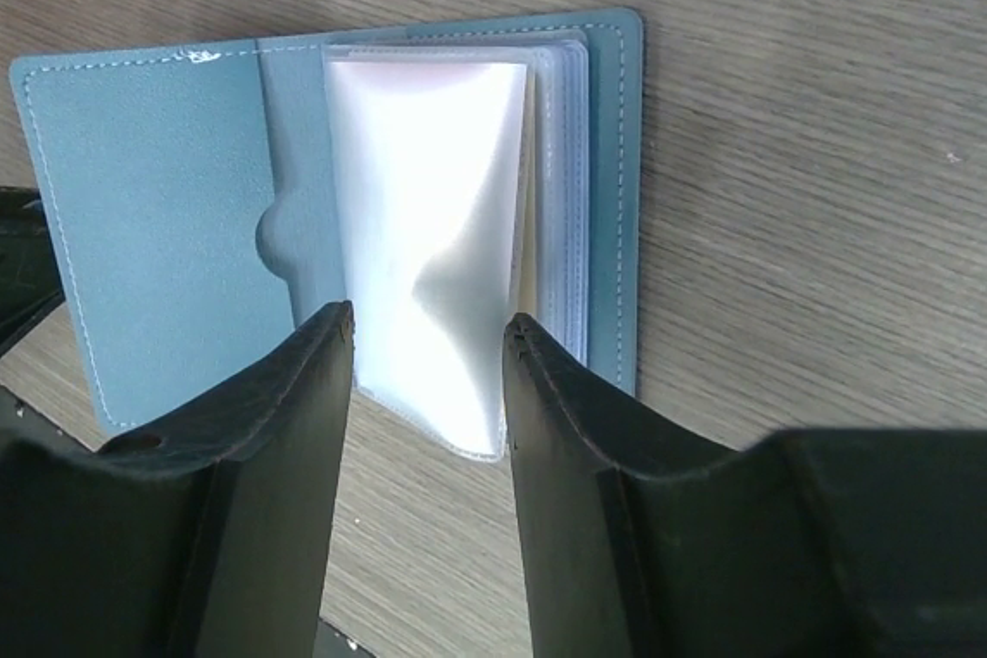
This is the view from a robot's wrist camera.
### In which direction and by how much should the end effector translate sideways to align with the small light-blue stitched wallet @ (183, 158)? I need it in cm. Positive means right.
-6.2

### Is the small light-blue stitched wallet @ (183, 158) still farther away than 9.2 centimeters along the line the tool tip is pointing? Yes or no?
No.

